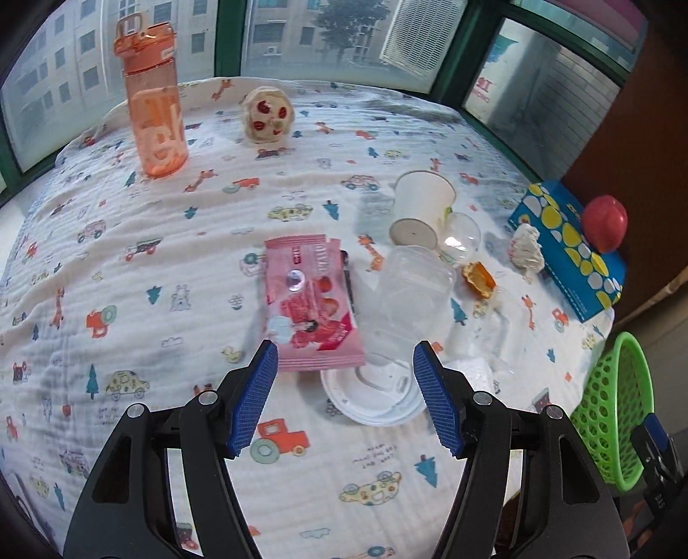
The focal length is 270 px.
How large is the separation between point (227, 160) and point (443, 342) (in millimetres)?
358

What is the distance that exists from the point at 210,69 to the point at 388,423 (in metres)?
0.654

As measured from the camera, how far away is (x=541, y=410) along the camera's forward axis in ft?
0.685

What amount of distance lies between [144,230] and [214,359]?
0.177 meters

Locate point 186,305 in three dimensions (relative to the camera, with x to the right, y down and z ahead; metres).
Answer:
(-0.143, 0.025, 0.207)

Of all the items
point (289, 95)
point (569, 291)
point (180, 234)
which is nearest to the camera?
point (180, 234)

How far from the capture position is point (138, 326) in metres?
0.184

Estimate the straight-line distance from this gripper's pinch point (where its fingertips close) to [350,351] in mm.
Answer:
57

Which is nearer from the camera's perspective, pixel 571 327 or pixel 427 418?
pixel 427 418

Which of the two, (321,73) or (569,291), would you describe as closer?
(569,291)

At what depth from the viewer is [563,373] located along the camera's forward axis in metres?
0.236

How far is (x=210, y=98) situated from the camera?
0.385 metres

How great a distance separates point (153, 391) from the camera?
0.526ft

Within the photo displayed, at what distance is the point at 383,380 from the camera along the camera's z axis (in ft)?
0.686

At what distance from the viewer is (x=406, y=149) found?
1.403 ft

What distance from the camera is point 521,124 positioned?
783 mm

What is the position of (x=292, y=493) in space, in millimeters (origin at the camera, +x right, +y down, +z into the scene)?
(-40, 160, 145)

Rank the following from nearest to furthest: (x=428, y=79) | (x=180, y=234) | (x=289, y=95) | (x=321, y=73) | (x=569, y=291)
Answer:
1. (x=180, y=234)
2. (x=569, y=291)
3. (x=289, y=95)
4. (x=321, y=73)
5. (x=428, y=79)

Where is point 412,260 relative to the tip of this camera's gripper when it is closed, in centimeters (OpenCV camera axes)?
(4.9, -4.8, 5.9)

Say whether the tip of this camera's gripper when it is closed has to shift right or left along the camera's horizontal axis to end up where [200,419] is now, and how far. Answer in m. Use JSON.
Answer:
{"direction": "left", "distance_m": 0.043}

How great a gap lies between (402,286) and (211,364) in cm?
16.3

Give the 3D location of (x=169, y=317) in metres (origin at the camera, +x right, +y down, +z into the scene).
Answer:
(-0.158, 0.035, 0.197)

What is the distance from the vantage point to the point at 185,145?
289mm

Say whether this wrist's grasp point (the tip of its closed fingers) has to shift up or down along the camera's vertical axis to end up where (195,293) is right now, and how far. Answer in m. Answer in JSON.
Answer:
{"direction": "up", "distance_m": 0.021}

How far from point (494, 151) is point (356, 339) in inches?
25.33

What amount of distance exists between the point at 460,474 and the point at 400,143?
1.630 feet

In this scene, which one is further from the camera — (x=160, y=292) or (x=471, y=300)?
(x=471, y=300)
